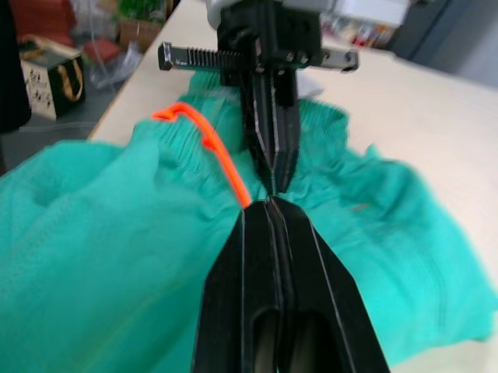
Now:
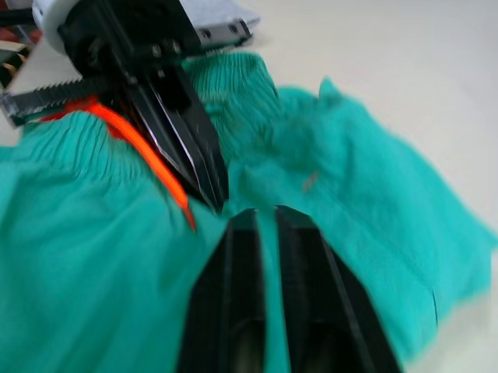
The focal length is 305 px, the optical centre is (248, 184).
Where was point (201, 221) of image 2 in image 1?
hidden
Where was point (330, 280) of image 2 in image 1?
on the gripper
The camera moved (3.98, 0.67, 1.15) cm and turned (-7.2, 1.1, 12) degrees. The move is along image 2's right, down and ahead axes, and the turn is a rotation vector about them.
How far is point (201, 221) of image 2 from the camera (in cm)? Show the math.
Same point in image 1: hidden, so can't triangulate
Depth by eye ≈ 12.8 cm
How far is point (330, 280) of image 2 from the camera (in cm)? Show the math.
Same point in image 1: it moves with the camera, so can't triangulate
Depth by eye ≈ 6.6 cm
